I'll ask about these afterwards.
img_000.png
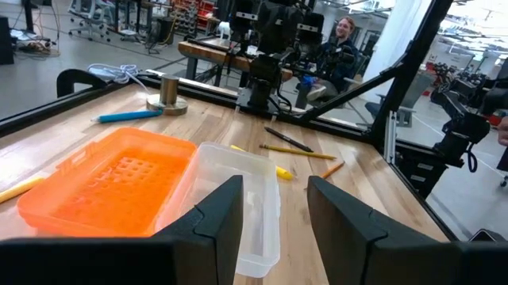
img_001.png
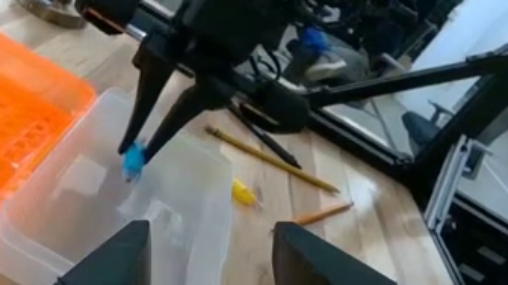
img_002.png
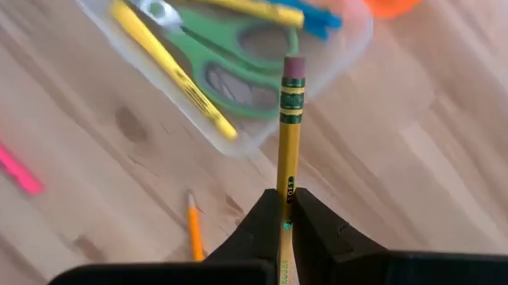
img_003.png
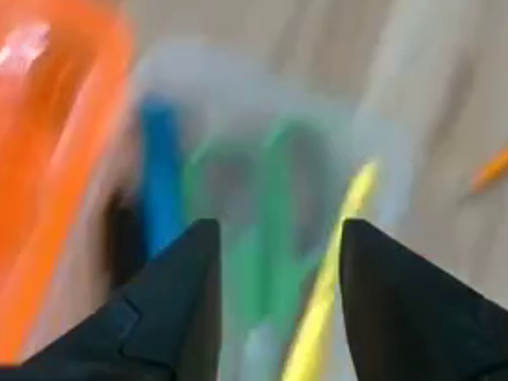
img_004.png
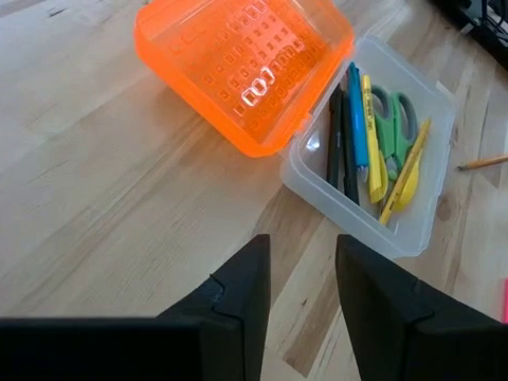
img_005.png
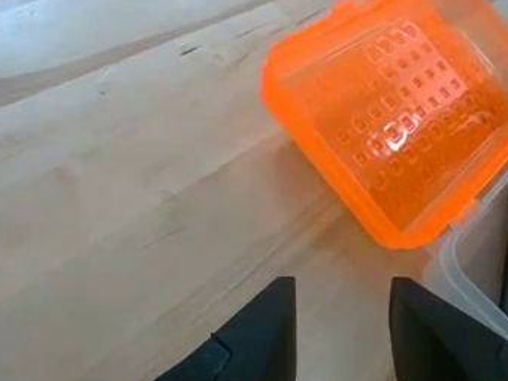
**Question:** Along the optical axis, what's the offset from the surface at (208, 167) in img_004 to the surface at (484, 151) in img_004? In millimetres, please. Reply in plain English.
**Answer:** 172 mm behind.

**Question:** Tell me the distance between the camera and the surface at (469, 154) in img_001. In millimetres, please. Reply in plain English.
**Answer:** Close to 825 mm.

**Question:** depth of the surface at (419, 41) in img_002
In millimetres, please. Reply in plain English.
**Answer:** 214 mm, roughly.

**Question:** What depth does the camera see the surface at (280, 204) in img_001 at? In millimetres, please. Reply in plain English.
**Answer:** Roughly 524 mm from the viewpoint.

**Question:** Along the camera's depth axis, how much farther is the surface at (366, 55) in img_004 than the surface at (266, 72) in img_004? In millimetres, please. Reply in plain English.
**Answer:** About 57 mm further away.

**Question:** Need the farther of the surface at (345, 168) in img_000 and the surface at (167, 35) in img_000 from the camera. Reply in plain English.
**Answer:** The surface at (167, 35) in img_000 is the farther one.

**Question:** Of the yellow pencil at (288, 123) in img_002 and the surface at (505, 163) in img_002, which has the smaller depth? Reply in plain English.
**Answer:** Should be the yellow pencil at (288, 123) in img_002.

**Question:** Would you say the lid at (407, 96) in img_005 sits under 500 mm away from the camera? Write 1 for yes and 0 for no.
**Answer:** 1

